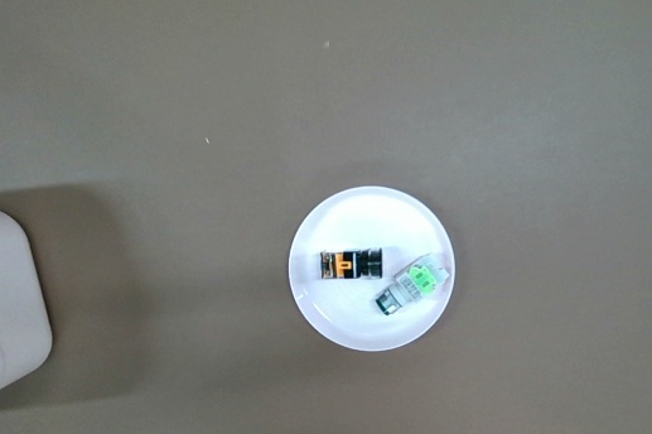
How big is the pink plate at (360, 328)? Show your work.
Real size ≈ 18.5 cm
Edge pixels: (289, 269), (454, 269)
Size in pixels = 454 − 289 = 165 px
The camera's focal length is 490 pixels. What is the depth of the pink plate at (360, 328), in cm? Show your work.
Distance from the camera = focal length × real size ÷ size in pixels = 490 × 18.5 ÷ 165 = 54.9 cm
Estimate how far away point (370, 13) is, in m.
0.515
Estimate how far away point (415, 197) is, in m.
0.547
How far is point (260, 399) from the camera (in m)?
0.590
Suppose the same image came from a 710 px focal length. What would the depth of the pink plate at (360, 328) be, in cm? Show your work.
Distance from the camera = focal length × real size ÷ size in pixels = 710 × 18.5 ÷ 165 = 79.6 cm
